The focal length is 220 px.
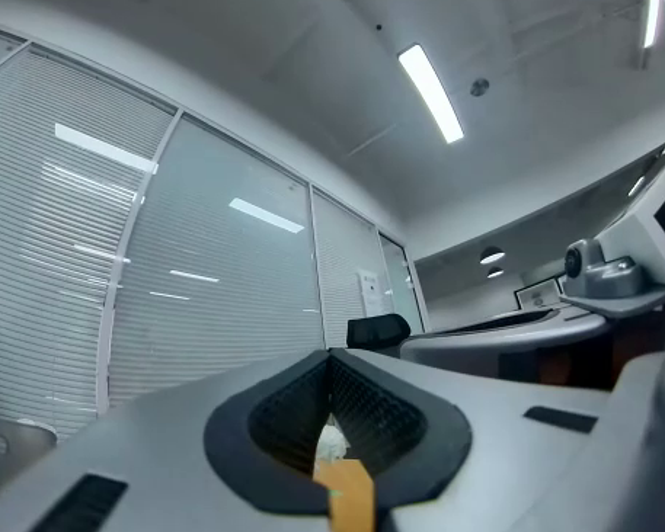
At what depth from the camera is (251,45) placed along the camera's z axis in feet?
4.376

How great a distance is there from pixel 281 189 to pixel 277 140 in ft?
1.649

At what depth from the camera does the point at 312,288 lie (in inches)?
52.95

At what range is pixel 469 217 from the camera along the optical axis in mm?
2725

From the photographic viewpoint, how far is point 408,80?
1.822m

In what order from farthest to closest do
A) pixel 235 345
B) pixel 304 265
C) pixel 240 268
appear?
pixel 304 265, pixel 240 268, pixel 235 345

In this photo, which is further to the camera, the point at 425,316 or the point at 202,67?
the point at 425,316

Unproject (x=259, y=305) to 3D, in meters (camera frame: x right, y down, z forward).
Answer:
(-0.347, 0.198, 1.026)

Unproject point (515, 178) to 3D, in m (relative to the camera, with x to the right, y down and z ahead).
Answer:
(2.536, -1.118, 2.366)

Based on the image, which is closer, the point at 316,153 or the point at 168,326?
the point at 168,326

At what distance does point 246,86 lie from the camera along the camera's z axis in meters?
1.415

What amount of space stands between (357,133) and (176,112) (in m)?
2.126

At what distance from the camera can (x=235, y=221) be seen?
1043 mm

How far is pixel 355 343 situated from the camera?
41.69 inches

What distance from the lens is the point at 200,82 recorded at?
1032mm

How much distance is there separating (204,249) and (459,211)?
3.151 meters

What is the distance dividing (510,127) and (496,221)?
144.5 centimetres

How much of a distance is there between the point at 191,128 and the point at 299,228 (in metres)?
0.905

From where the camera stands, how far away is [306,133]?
192.6 centimetres

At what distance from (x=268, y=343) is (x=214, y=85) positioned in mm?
1759

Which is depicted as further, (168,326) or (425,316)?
(425,316)

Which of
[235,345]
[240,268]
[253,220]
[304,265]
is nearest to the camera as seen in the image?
[235,345]

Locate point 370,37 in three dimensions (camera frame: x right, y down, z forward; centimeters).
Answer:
(39.1, -212.4, 139.3)
